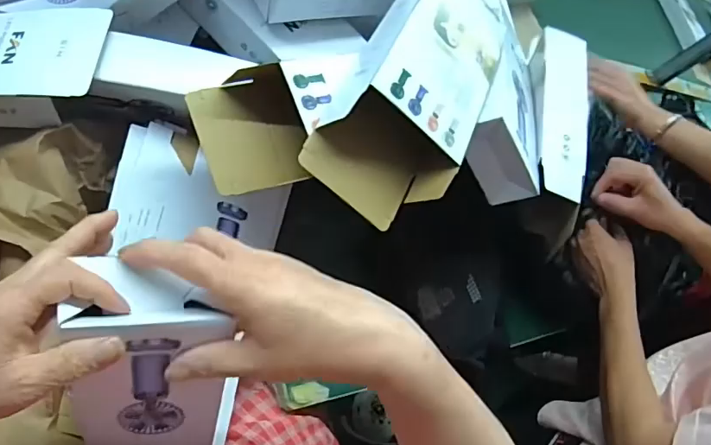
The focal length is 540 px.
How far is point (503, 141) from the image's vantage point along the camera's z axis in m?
0.469

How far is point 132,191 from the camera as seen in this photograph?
43.9 centimetres

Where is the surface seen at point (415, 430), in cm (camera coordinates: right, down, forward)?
(3.8, 11.8, 29.5)

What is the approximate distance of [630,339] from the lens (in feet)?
1.695

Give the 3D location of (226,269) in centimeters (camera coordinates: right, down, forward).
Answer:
(-6.6, 2.4, 26.7)

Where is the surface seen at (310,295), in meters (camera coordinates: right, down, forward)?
(-0.022, 0.036, 0.265)

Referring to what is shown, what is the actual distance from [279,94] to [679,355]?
547 millimetres

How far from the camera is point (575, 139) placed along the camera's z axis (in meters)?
0.536

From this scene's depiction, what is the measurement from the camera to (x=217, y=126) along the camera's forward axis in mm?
421

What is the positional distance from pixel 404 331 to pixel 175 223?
0.268 meters

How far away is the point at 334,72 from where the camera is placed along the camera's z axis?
1.447 feet

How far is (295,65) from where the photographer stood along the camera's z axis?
0.424 metres

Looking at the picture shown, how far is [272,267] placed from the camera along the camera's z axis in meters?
0.273

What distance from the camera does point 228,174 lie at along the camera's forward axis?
0.419 metres

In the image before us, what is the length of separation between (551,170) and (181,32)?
1.295ft

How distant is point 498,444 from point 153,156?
14.52 inches
